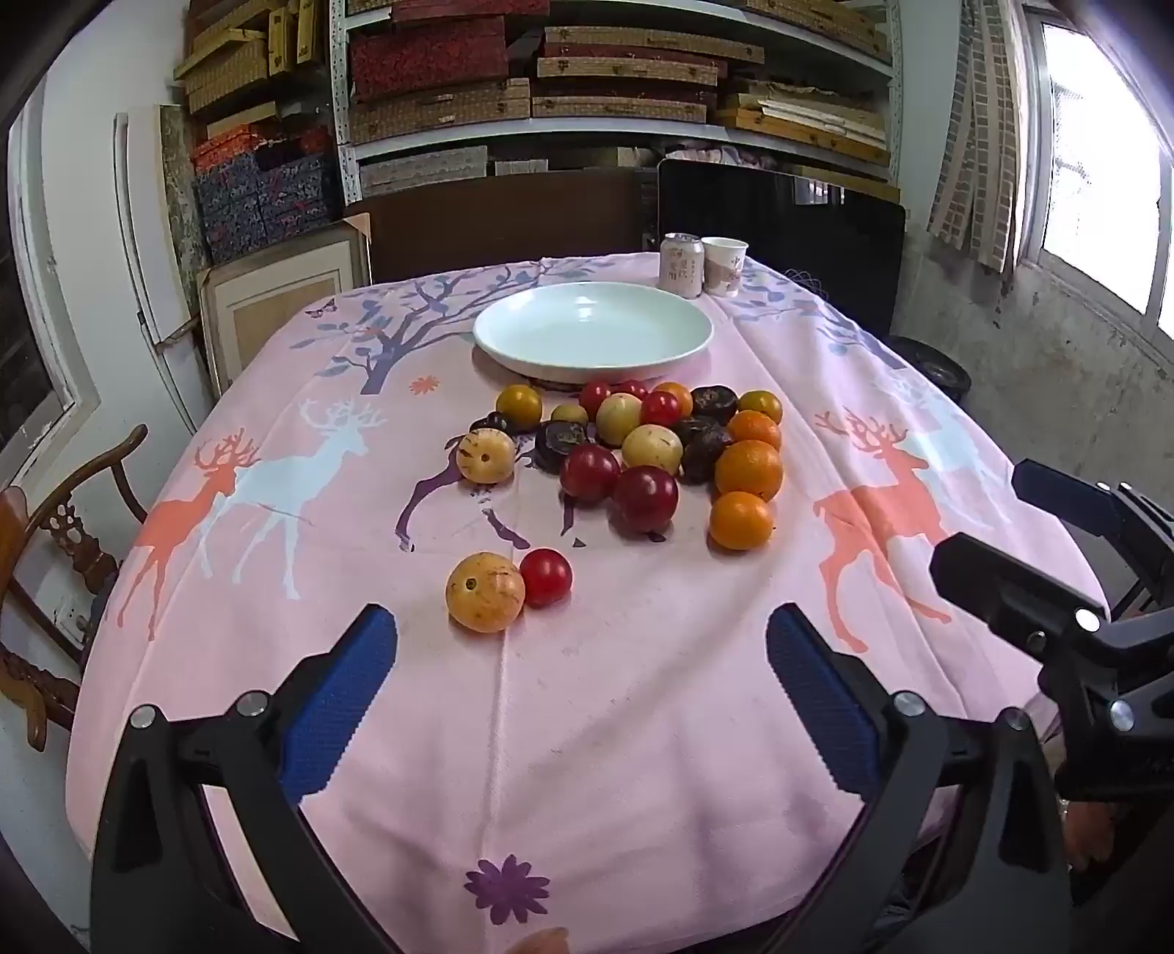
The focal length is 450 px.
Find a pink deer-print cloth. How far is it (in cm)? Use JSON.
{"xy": [609, 776], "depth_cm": 17.0}
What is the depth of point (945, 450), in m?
0.337
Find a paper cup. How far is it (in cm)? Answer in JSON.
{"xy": [723, 253], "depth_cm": 57.4}
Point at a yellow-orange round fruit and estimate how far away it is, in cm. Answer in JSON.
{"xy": [739, 518], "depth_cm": 25.8}
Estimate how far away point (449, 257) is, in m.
1.186
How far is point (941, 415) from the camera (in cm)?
37.3
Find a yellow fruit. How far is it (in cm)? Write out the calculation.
Location: (486, 588)
Edge pixels: (465, 626), (506, 558)
Size in pixels = √((506 − 465)² + (626 − 558)²) = 79 px
Actual size ≈ 4.1 cm
Depth = focal length × actual size ÷ size in pixels = 450 × 4.1 ÷ 79 = 23.4 cm
